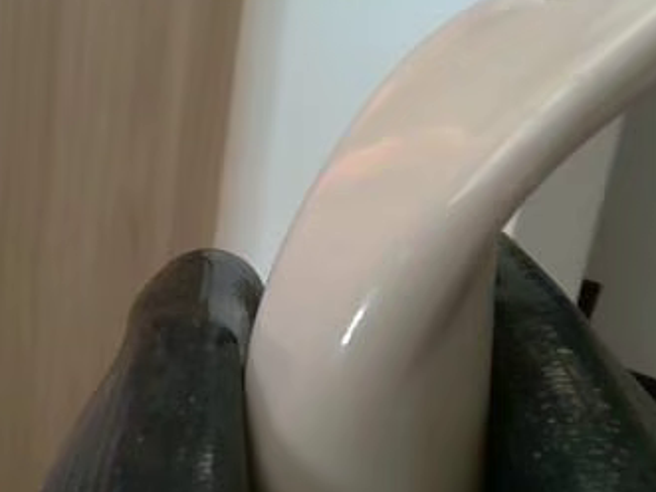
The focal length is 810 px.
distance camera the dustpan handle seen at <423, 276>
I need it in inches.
Approximately 2.3 in

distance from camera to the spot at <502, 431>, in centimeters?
Approximately 6.2 cm

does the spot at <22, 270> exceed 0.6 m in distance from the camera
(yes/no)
Yes

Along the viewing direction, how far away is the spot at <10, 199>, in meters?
Approximately 0.825 m

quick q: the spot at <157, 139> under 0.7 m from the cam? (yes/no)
No

